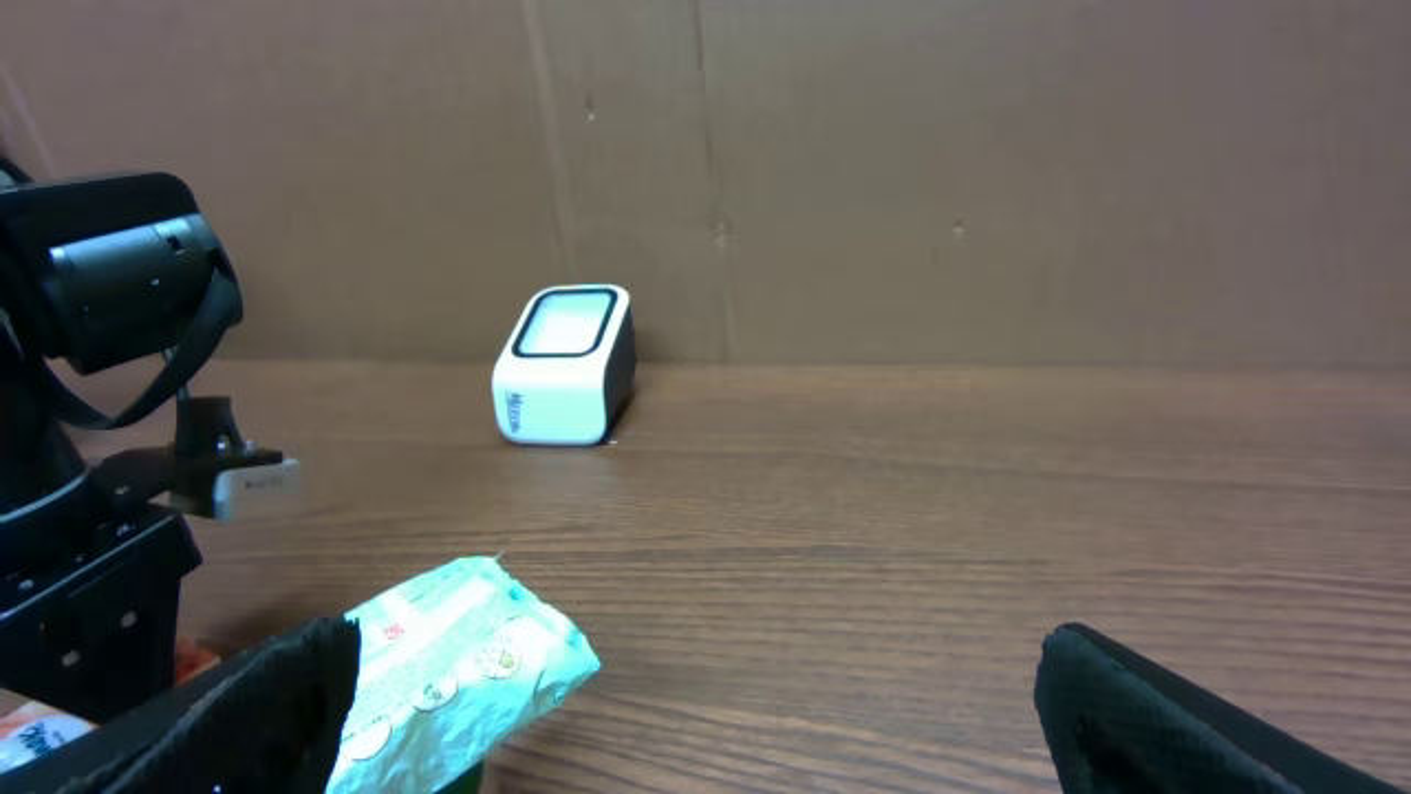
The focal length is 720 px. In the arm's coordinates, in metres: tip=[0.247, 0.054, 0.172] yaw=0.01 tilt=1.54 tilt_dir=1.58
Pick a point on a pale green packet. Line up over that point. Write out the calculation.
Pale green packet: pixel (477, 658)
Where the gripper would land: below the image
Error right in the image ≈ -0.075 m
Error up in the image ≈ 0.088 m
Image right, in the arm's axes = (cos(yaw), sin(yaw)) = (cos(0.01), sin(0.01)) = (1.000, 0.010)
Image up, in the arm's axes = (-sin(yaw), cos(yaw)) = (-0.010, 1.000)
Move = error right * image right + error up * image up = -0.075 * (1.000, 0.010) + 0.088 * (-0.010, 1.000) = (-0.076, 0.087) m
New position = tip + move = (0.247, 0.054) + (-0.076, 0.087) = (0.171, 0.141) m
Distance to move = sqrt((-0.076)^2 + 0.087^2) = 0.116 m
Already lined up (within 0.02 m)? 0.116 >= 0.02, so no
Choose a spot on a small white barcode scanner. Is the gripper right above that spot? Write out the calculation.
Small white barcode scanner: pixel (565, 367)
Where the gripper would land: below the image
Error right in the image ≈ -0.112 m
Error up in the image ≈ 0.407 m
Image right, in the arm's axes = (cos(yaw), sin(yaw)) = (cos(0.01), sin(0.01)) = (1.000, 0.010)
Image up, in the arm's axes = (-sin(yaw), cos(yaw)) = (-0.010, 1.000)
Move = error right * image right + error up * image up = -0.112 * (1.000, 0.010) + 0.407 * (-0.010, 1.000) = (-0.116, 0.406) m
New position = tip + move = (0.247, 0.054) + (-0.116, 0.406) = (0.131, 0.460) m
Distance to move = sqrt((-0.116)^2 + 0.406^2) = 0.422 m
Lined up (within 0.02 m)? 0.422 >= 0.02, so no
